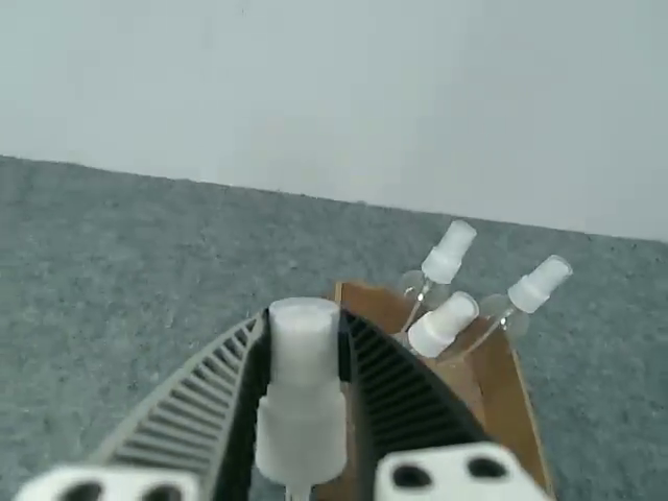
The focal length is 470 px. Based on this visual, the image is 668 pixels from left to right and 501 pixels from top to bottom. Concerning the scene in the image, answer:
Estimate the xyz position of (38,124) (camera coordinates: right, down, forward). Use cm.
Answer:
(-27.8, -12.2, 44.5)

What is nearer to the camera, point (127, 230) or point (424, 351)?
point (424, 351)

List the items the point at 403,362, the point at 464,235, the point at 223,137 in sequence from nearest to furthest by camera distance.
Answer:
1. the point at 403,362
2. the point at 464,235
3. the point at 223,137

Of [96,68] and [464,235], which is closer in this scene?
[464,235]

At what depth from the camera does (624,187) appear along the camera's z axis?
2.046ft

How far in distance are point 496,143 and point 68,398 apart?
0.483 metres

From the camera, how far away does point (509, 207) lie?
2.034ft

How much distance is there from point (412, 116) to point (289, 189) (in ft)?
0.521

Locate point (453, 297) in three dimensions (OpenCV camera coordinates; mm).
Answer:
(68, 25, 266)

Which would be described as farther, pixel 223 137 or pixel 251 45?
pixel 223 137

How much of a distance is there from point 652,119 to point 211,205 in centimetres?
51.2

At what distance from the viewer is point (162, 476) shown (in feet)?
0.234

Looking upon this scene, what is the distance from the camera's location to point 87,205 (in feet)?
1.459

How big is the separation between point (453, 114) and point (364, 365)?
0.453 metres

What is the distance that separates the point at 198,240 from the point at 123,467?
0.392 metres

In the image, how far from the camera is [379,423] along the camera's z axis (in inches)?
3.49

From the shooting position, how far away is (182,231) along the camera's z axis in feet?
1.491

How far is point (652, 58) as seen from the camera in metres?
0.488

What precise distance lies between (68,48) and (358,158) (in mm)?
292

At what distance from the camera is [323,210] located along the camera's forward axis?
0.543m

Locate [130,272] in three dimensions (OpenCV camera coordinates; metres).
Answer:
(-0.172, 0.016, 0.402)

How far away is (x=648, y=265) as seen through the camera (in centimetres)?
66.0

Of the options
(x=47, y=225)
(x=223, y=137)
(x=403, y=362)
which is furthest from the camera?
(x=223, y=137)
